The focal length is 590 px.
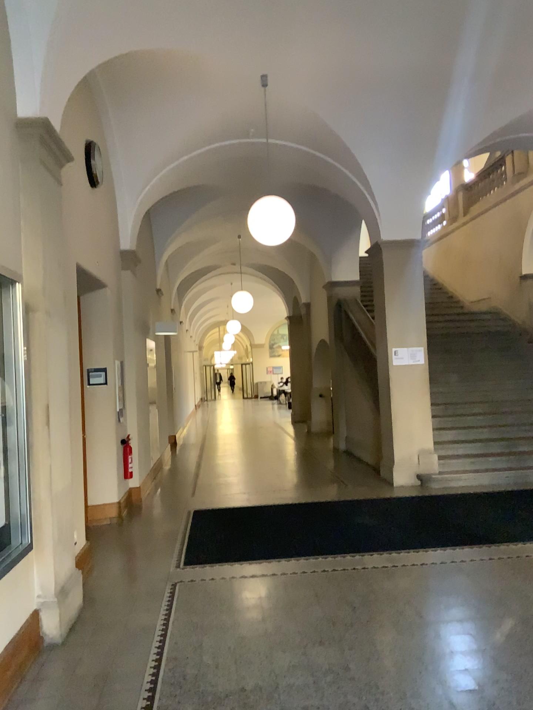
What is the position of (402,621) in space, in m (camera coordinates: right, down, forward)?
(0.85, 1.70, 3.67)

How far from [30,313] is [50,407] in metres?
0.61

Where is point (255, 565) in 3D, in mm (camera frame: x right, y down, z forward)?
(-81, 1782, 4820)

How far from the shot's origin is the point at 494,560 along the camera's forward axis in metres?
4.70

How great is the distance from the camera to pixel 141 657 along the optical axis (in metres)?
3.36

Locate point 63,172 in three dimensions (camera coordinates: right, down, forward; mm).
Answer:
(-1422, -1238, 4176)

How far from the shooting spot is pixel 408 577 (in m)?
4.43

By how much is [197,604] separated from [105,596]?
74 centimetres

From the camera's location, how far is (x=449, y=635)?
3461 mm

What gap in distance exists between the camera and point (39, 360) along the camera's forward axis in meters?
3.54

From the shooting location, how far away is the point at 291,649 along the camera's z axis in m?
3.37

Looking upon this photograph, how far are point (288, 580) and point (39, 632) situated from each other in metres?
1.81

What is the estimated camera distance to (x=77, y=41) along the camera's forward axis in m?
4.13

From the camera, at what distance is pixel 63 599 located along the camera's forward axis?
3.85 m

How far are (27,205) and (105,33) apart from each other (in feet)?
5.14

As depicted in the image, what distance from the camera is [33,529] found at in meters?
3.30
